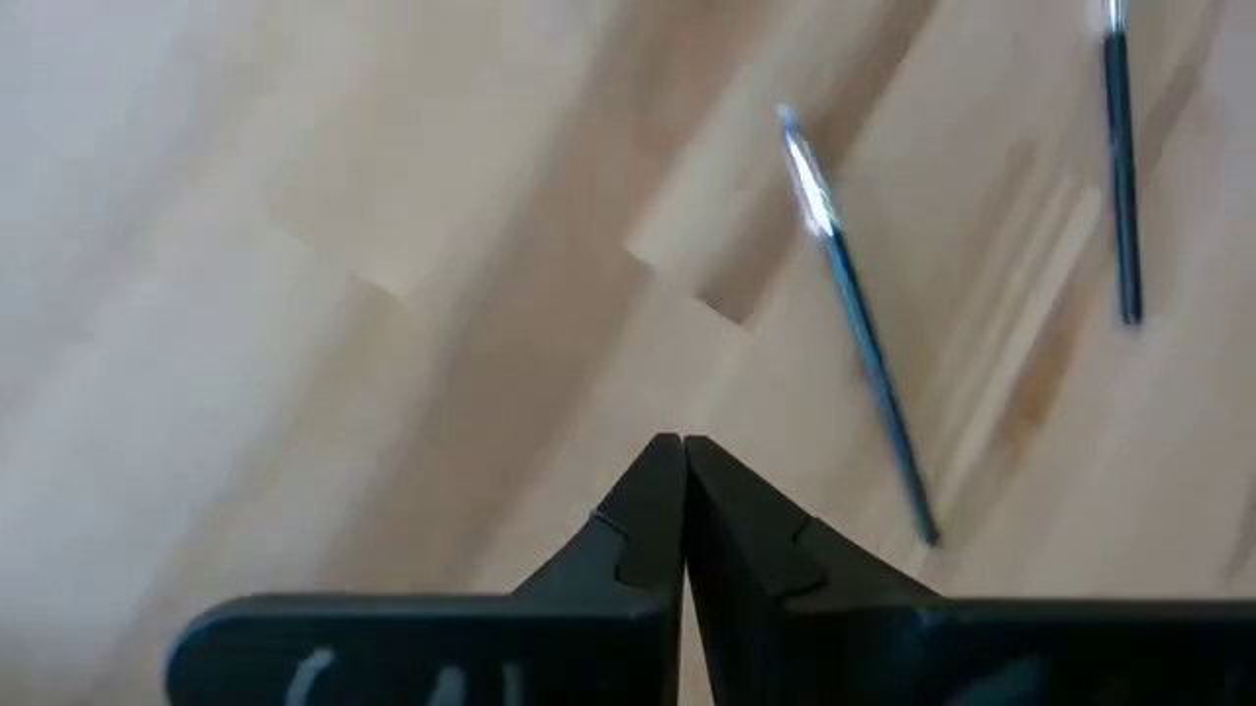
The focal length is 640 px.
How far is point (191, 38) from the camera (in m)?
0.169
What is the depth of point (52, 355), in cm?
15.7
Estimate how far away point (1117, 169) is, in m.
0.219
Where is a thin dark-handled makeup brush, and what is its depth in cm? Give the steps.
Location: (821, 218)
Edges: (780, 106), (939, 539)
Apparent size = √((939 − 780)² + (539 − 106)²) = 461 px
True size ≈ 14.5 cm
Distance from the camera = focal length × true size ÷ apparent size = 640 × 14.5 ÷ 461 = 20.1 cm
